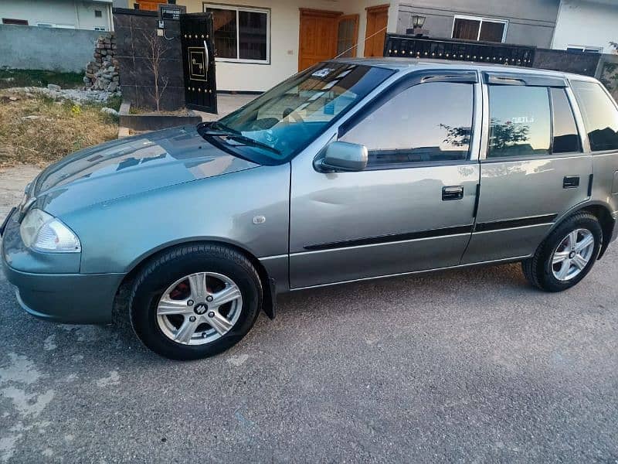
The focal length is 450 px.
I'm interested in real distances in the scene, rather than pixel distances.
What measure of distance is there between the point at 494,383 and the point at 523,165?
5.17 feet

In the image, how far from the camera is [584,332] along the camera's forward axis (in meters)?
3.32

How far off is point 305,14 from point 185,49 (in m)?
5.79

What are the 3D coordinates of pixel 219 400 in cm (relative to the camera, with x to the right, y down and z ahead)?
(-49, 92, 246)

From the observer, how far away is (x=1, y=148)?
6594mm

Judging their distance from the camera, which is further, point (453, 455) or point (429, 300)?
point (429, 300)

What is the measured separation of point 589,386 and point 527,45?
40.7ft

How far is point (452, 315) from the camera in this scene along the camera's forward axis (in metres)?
3.44

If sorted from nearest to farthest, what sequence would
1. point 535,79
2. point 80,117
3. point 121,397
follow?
point 121,397, point 535,79, point 80,117

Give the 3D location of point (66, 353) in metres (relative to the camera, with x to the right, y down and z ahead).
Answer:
(-1.47, 0.74, 2.74)

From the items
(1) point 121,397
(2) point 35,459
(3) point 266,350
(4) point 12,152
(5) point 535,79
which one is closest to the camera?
(2) point 35,459

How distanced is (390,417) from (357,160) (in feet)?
4.70

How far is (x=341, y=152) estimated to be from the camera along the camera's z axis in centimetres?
264

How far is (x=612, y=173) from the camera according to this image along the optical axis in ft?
12.2

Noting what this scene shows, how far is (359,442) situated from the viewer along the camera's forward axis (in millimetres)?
2244

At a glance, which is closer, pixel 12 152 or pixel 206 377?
pixel 206 377

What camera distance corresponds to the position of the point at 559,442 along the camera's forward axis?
7.63ft

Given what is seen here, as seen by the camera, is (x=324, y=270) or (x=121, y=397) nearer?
(x=121, y=397)

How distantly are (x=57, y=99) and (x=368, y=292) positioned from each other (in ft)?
29.4

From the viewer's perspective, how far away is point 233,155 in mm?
2918

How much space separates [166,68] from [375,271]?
7576 mm

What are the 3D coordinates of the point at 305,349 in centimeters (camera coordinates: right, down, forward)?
(-2, 76, 293)

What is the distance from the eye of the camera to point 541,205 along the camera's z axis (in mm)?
3441
